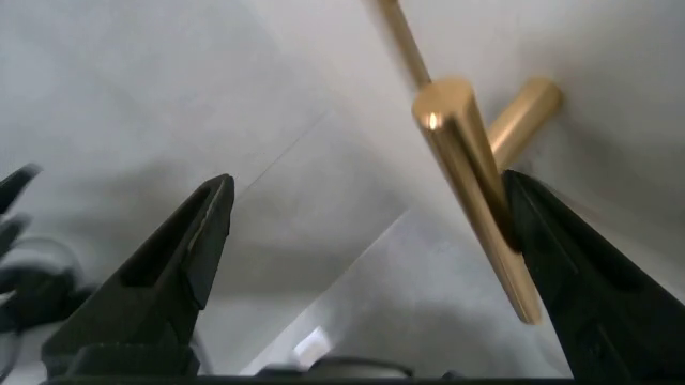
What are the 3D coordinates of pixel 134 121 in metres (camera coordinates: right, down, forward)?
(-0.269, -0.095, 0.457)

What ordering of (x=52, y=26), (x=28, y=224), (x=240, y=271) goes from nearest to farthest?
(x=52, y=26), (x=28, y=224), (x=240, y=271)

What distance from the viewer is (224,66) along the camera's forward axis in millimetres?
472

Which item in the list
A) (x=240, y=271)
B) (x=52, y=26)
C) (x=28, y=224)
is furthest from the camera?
(x=240, y=271)

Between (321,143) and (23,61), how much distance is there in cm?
39.8

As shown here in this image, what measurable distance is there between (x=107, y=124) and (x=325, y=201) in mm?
383

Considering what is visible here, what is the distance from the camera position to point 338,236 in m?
0.790

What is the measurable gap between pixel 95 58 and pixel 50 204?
8.67 inches

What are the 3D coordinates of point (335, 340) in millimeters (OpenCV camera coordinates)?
(-11, 346, 827)

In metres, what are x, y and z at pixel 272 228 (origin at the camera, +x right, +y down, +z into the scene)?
(-0.132, 0.067, 0.683)

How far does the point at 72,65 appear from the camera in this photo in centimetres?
39.5

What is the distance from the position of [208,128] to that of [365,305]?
0.546 meters

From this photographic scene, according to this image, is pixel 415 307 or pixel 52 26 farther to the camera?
pixel 415 307

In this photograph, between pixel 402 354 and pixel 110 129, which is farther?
pixel 402 354

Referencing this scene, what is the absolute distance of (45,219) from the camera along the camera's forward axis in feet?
1.604

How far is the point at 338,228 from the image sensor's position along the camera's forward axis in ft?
2.529

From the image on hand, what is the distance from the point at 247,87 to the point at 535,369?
0.665 meters

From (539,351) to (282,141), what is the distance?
57.4cm

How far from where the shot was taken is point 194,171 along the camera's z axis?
53.6cm

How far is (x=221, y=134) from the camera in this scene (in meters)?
0.519

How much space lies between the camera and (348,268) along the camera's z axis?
0.877 metres

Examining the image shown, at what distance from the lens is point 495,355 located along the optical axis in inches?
25.34

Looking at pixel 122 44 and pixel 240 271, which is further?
pixel 240 271
